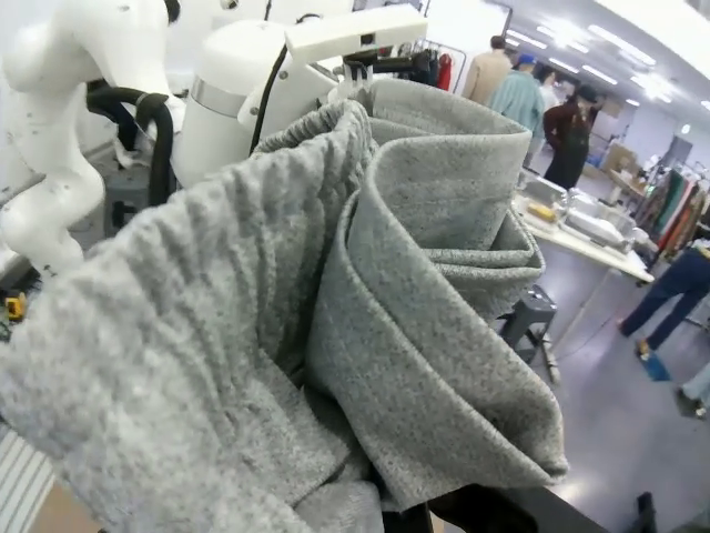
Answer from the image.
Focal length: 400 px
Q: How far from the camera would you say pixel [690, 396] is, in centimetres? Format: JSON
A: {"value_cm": 213.1}
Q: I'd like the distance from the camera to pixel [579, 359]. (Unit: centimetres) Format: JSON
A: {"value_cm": 234.4}
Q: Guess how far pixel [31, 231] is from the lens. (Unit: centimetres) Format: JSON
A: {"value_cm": 55.7}
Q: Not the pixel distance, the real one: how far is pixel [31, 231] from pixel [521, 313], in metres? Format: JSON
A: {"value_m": 2.098}
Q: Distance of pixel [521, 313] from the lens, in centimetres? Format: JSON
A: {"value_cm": 202.3}
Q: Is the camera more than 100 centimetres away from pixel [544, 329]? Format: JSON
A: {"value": true}
